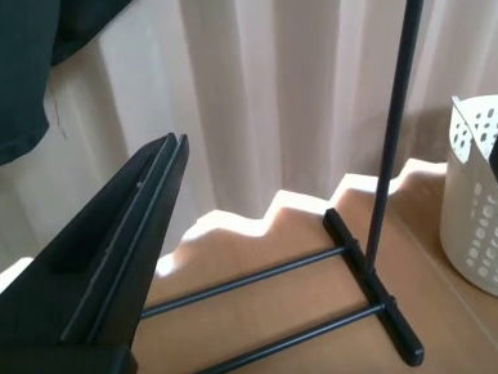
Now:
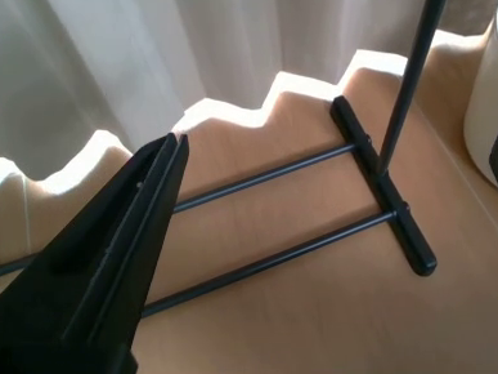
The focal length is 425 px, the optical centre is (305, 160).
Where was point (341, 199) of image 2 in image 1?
[334, 295]
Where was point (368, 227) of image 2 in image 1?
[359, 319]
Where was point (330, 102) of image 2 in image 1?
[322, 215]
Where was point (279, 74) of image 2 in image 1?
[280, 191]
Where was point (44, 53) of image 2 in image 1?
[95, 159]
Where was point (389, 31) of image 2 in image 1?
[370, 157]
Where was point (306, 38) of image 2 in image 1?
[302, 158]
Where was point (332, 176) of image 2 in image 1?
[325, 275]
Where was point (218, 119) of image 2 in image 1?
[224, 229]
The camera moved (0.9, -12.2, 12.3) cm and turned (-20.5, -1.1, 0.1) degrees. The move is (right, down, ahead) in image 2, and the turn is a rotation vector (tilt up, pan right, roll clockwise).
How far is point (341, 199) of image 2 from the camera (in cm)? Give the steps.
Same point in image 1: (334, 295)
Lens distortion: small
Corrected for the turn = (334, 295) rotated by (20.5, 1.1, -0.1) degrees = (341, 139)
Shift in y = 139 - 199 = -60 px
Pixels from centre = 139 - 160 = -21 px
Depth = (focal length × move down - pixels from centre × move ahead) / shift = (425 × (-12.2) - (-21) × 12.3) / (-60) = (-5185 - (-258.3)) / (-60) = -4926.7 / (-60) = 82.1 cm
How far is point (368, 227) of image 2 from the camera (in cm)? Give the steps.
Same point in image 1: (359, 319)
Lens distortion: small
Corrected for the turn = (359, 319) rotated by (20.5, 1.1, -0.1) degrees = (364, 160)
Shift in y = 160 - 227 = -67 px
Pixels from centre = 160 - 160 = 0 px
Depth = (focal length × move down - pixels from centre × move ahead) / shift = (425 × (-12.2) - 0 × 12.3) / (-67) = (-5185 - 0) / (-67) = -5185 / (-67) = 77.4 cm
